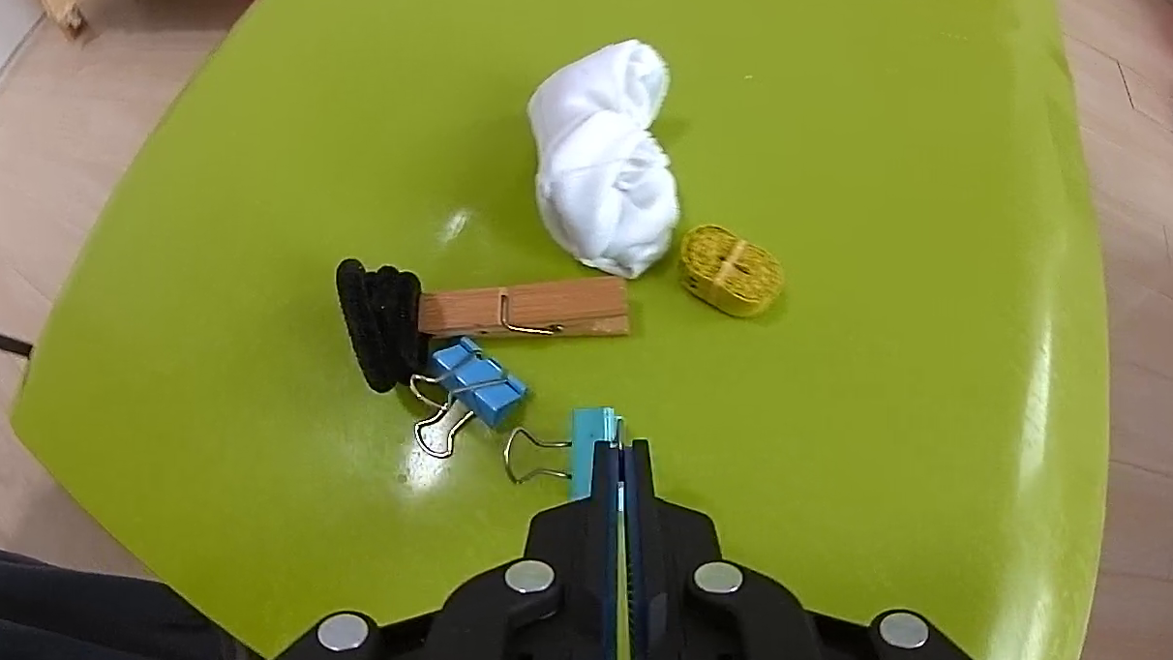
1. Could you check if the blue binder clip is to the left or right of the yellow tape roll in this image?
A. left
B. right
A
2. Given a maximum jaw aperture of 4 cm, is the yellow tape roll narrow enough to be grasped between the jaws?
A. Yes
B. No
A
3. To get to the yellow tape roll in this view, which way must the wooden clothespin slide, left or right?
A. right
B. left
A
4. To land on the crumpled white tissue, should the blue binder clip move up or down on screen?
A. up
B. down
A
5. In the image, is the yellow tape roll up or down from the crumpled white tissue?
A. down
B. up
A
